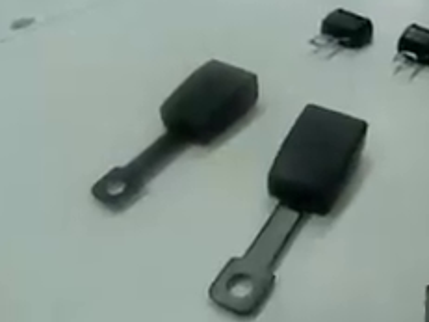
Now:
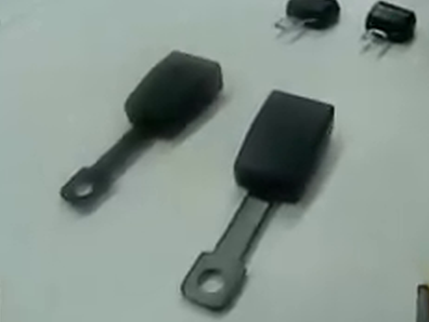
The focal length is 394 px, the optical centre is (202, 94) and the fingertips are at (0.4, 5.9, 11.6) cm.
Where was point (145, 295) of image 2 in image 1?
[171, 296]
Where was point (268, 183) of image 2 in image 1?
[299, 194]
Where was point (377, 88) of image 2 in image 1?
[409, 108]
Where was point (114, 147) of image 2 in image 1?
[147, 150]
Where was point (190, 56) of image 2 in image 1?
[227, 66]
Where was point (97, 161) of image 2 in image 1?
[130, 161]
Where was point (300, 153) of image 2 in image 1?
[333, 166]
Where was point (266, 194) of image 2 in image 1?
[297, 205]
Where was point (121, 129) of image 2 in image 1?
[155, 132]
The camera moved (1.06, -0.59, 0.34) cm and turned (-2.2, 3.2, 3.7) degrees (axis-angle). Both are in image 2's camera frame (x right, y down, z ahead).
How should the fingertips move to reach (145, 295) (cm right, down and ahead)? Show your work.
Match in image 1: (171, 296)
Lens distortion: too large to triangulate
Estimated depth ≈ 19.1 cm
Right of the camera ≈ -3.1 cm
Down from the camera ≈ 10.7 cm
From the fingertips = (right, down, depth) - fingertips = (-3.1, 10.7, 19.1) - (0.4, 5.9, 11.6) = (-3.5, 4.8, 7.5) cm
Would the fingertips close on that exact spot? no
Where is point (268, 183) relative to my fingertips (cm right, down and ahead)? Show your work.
Match in image 1: (299, 194)
Lens distortion: too large to triangulate
Estimated depth ≈ 23.0 cm
Right of the camera = (x - centre x) * depth / focal length = (268 - 202) * 23.0 / 394 = 3.9 cm
Down from the camera = (y - centre y) * depth / focal length = (183 - 94) * 23.0 / 394 = 5.2 cm
From the fingertips = (right, down, depth) - fingertips = (3.9, 5.2, 23.0) - (0.4, 5.9, 11.6) = (3.5, -0.7, 11.4) cm
Would the fingertips close on that exact spot? no
